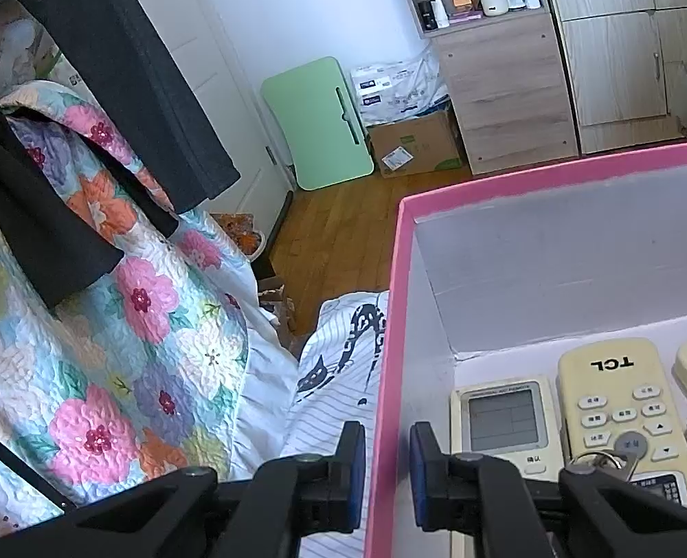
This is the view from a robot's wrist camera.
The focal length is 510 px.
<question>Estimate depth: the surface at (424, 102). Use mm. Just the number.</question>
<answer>2053</answer>
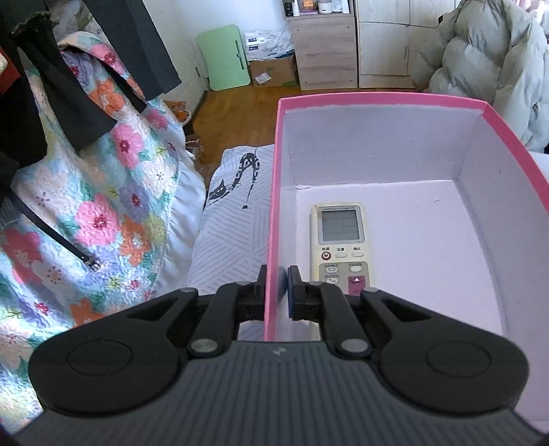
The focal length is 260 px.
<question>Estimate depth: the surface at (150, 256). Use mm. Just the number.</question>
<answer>822</answer>
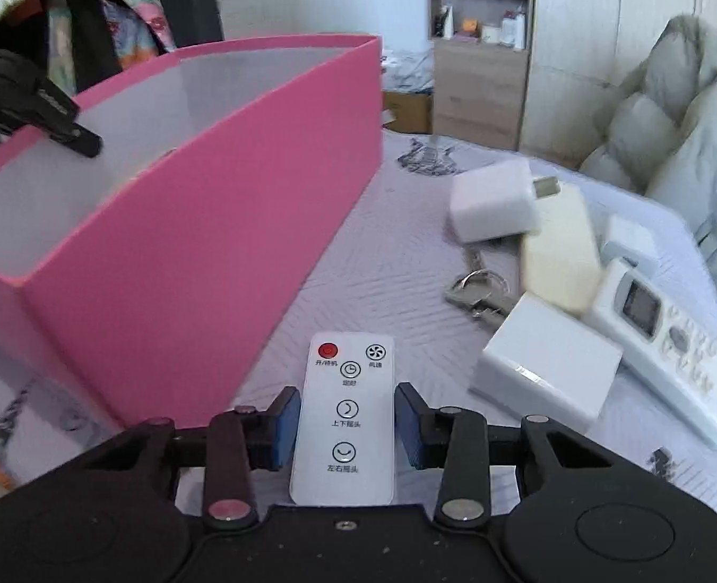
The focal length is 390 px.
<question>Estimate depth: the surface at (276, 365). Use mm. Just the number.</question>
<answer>185</answer>
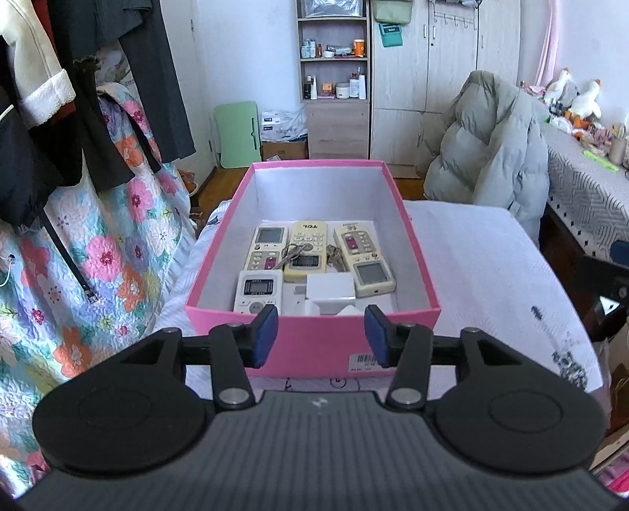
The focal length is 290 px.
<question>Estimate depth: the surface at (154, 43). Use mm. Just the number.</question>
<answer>714</answer>
